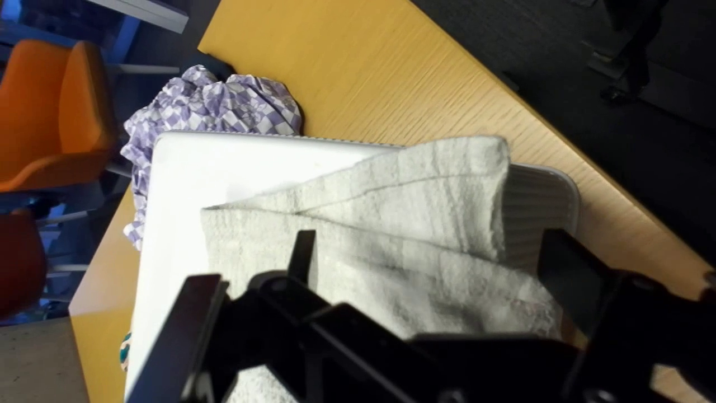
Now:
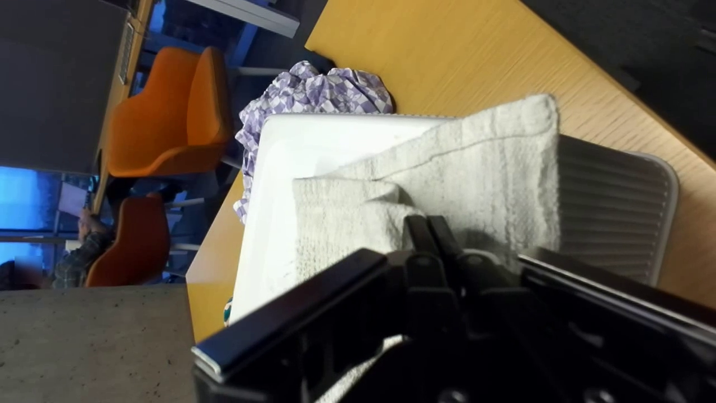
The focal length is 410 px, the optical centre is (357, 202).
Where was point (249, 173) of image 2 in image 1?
[141, 193]
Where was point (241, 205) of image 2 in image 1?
[134, 228]
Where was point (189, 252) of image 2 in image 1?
[74, 273]
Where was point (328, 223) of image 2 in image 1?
[241, 260]
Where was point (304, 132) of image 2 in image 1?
[206, 154]
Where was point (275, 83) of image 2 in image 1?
[166, 90]
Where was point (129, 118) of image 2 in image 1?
out of view
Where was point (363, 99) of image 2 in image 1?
[269, 110]
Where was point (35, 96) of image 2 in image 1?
out of view
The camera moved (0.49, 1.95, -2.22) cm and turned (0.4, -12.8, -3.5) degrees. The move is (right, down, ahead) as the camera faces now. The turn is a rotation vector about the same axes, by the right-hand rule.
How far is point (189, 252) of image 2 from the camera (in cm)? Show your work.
Same point in image 1: (74, 273)
Lens distortion: small
Corrected for the turn = (74, 273) rotated by (-0.4, 12.8, 3.5) degrees = (189, 255)
Disparity in y = 255 - 252 = 3 px, too small to triangulate
Estimated depth ~ 302.0 cm
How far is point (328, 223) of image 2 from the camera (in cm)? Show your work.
Same point in image 1: (241, 260)
Lens distortion: small
Corrected for the turn = (241, 260) rotated by (-0.4, 12.8, 3.5) degrees = (332, 257)
Disparity in y = 257 - 223 = 34 px
Pixels from centre = 257 - 202 = 55 px
Depth = (focal length * move down - pixels from centre * move ahead) / disparity = (410 * 1.95 - 55 * (-2.22)) / 34 = (799.5 - (-122.1)) / 34 = 921.6 / 34 = 27.1 cm
